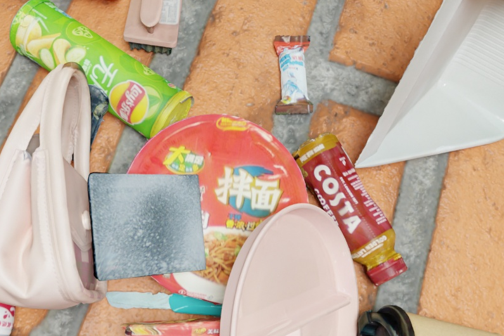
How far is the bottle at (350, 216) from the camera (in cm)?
64.7
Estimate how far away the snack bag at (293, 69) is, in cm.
71.2
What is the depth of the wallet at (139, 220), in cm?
54.5
